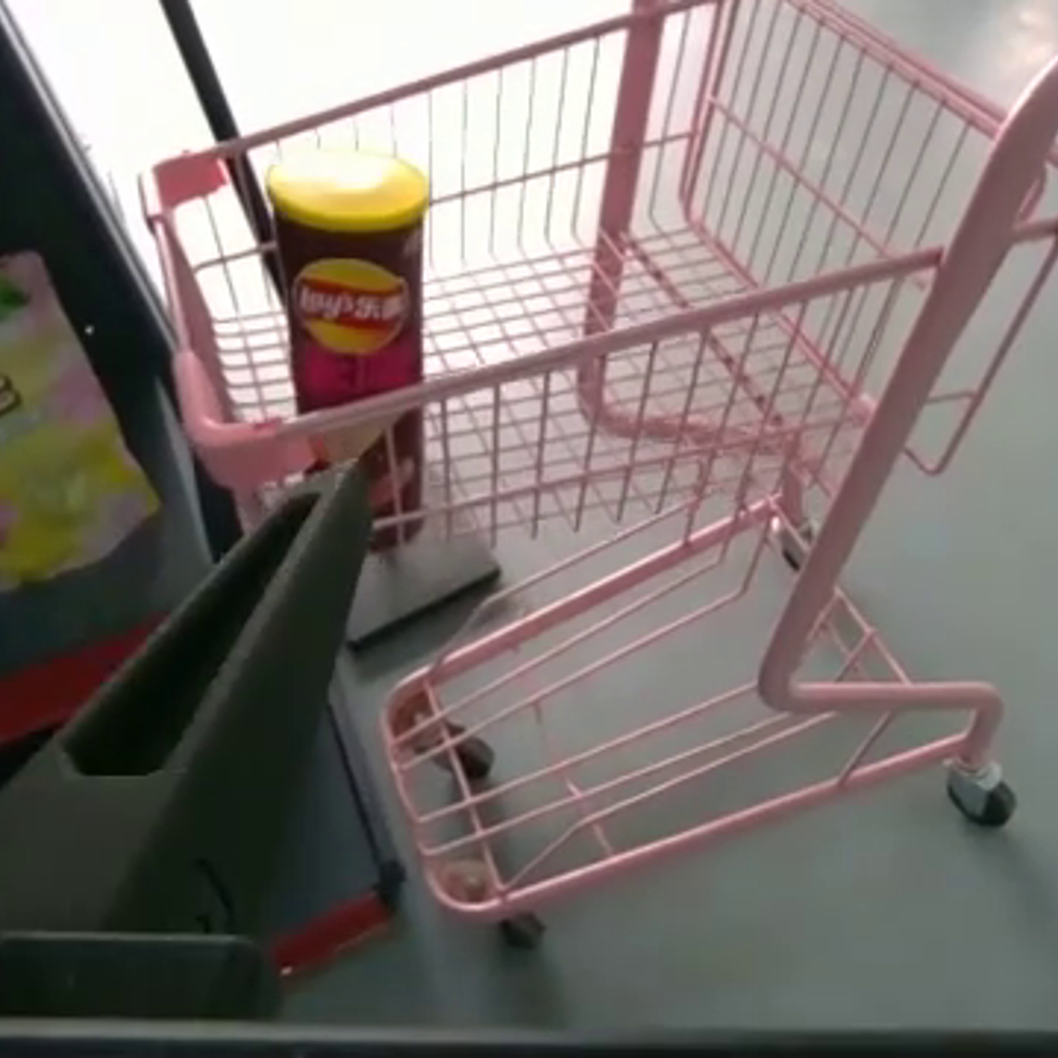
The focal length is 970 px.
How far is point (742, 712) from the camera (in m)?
1.170
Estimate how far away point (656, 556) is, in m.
1.173
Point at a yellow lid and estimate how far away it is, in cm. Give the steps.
Pixel: (333, 189)
Opposite edges: (268, 191), (427, 191)
Span in pixels = 427 - 268 = 159 px
Physical span ≈ 6.5 cm
Distance from the camera = focal length × physical span / span in pixels = 970 × 6.5 / 159 = 39.7 cm
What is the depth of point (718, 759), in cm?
112.8
